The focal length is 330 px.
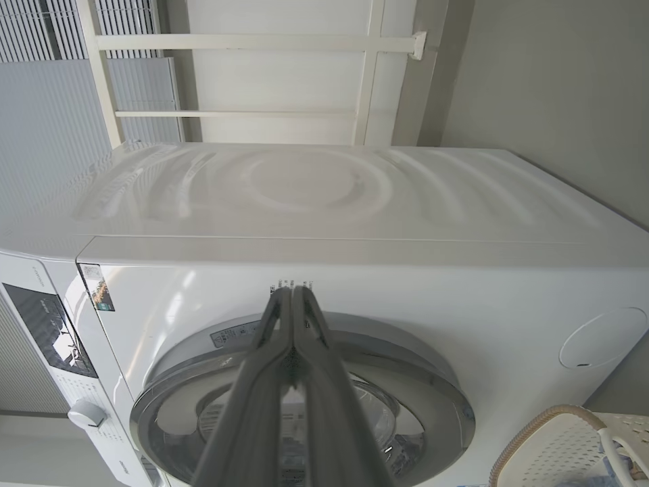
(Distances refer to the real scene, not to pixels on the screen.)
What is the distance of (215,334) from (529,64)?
78.3 cm

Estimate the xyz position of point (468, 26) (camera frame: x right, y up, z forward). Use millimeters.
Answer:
(358, 545, 871)

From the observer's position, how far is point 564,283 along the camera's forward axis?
34.5cm

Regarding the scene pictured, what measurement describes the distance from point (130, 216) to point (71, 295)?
4.13 inches

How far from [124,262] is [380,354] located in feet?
0.840

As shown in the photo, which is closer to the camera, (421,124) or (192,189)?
(192,189)

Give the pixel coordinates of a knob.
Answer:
(86,413)

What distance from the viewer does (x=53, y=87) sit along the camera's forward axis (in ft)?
3.111

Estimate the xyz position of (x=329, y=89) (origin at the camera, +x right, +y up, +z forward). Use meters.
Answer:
(0.013, 0.464, 1.018)

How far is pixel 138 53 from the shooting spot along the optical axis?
90.2 cm

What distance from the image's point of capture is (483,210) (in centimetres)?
42.3

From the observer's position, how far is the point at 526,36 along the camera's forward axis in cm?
71.6

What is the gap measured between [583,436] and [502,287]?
0.976 feet

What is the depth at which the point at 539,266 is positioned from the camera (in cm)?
34.1

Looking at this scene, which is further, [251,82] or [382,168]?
[251,82]

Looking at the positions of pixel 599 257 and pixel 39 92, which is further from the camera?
pixel 39 92

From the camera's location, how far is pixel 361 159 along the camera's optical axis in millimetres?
540

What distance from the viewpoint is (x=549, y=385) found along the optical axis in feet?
1.467
